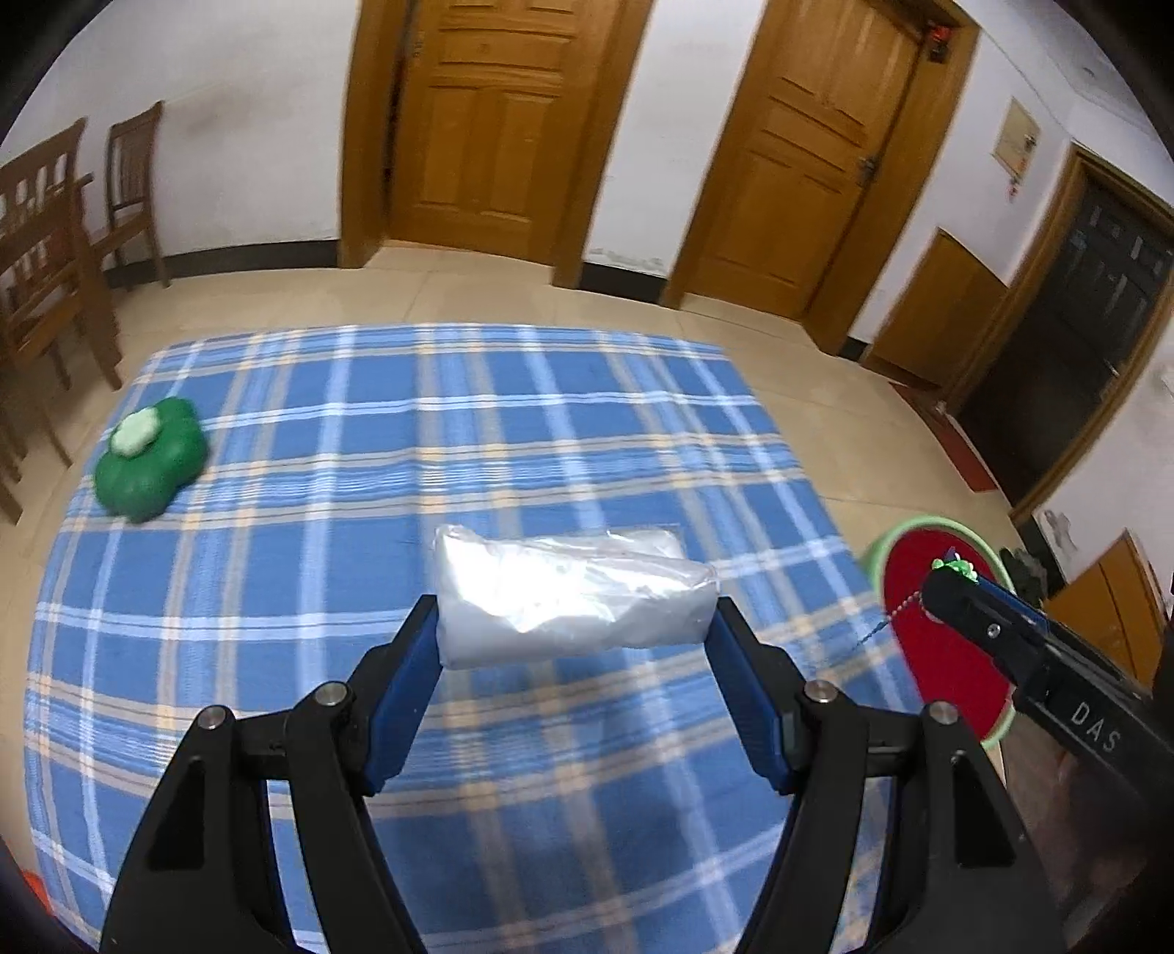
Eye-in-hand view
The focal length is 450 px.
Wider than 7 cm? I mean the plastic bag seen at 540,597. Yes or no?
no
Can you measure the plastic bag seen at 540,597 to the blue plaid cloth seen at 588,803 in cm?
12.0 cm
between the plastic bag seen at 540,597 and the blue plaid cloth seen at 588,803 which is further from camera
the blue plaid cloth
